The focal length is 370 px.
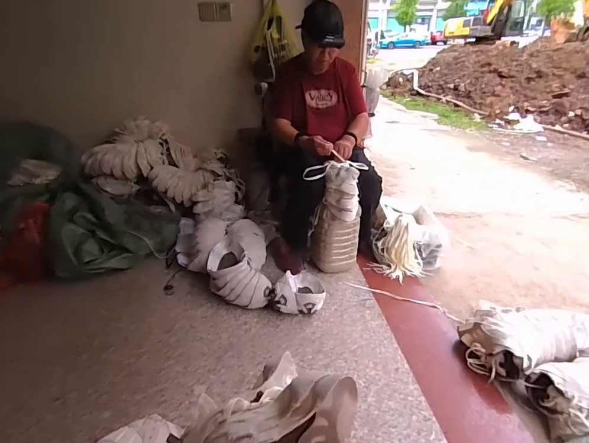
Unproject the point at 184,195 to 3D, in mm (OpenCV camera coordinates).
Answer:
(-536, -126, 1821)

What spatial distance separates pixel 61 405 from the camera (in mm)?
1020

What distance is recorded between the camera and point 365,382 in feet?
3.645

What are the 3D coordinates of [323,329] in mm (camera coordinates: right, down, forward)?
(98, 368, 1271)

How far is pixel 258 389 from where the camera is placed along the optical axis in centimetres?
52.9

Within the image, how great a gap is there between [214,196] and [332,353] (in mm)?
986

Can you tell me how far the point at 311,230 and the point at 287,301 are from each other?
0.367m

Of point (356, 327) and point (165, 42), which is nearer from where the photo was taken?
point (356, 327)

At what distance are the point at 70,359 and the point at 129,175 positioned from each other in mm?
865

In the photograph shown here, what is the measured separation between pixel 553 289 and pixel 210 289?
1.455m

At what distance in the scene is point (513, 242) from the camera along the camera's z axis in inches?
81.14

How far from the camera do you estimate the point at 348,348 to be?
1.193 meters

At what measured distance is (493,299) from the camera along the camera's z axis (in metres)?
1.473

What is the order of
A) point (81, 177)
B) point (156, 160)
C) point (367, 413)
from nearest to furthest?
point (367, 413), point (81, 177), point (156, 160)

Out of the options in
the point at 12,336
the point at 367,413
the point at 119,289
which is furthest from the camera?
the point at 119,289

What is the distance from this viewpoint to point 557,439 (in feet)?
3.073

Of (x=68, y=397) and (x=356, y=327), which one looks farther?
(x=356, y=327)

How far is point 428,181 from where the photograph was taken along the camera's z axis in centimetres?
279.8

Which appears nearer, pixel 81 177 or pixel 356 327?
pixel 356 327

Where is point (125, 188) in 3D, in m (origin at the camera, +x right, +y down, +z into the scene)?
(-0.786, -0.155, 1.728)

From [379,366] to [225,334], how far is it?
1.671ft

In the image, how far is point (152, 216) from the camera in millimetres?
1672

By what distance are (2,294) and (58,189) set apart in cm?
46.7
